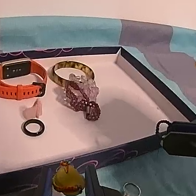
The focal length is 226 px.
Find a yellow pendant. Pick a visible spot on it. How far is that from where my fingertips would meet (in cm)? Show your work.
Where the fingertips would meet: at (66, 173), depth ≈ 13.1 cm
Yellow pendant: at (67, 178), depth ≈ 12.2 cm
Ahead = object depth − fingertip depth = 12.2 − 13.1 = -0.9 cm
Right of the fingertips ≈ 0.1 cm
Down from the fingertips ≈ 0.0 cm
Straight-line distance = √(ahead² + right² + down²) = √((-0.9)² + 0.1² + 0.0²) = 0.9 cm
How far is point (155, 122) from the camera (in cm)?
27.4
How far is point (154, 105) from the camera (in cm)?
30.2
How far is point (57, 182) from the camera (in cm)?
12.1
